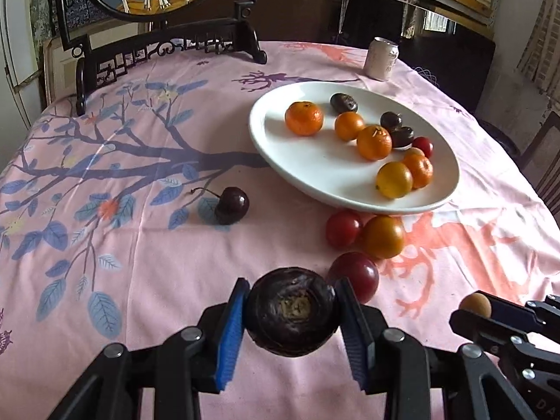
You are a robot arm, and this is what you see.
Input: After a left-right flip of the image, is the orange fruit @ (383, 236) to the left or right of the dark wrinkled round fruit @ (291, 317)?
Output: left
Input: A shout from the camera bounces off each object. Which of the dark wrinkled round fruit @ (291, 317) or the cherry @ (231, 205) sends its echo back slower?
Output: the cherry
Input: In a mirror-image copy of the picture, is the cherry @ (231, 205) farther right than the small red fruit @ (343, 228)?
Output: yes
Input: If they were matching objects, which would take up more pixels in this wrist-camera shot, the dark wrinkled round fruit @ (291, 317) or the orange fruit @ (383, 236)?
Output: the dark wrinkled round fruit
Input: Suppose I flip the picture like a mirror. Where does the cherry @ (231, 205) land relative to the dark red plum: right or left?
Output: right
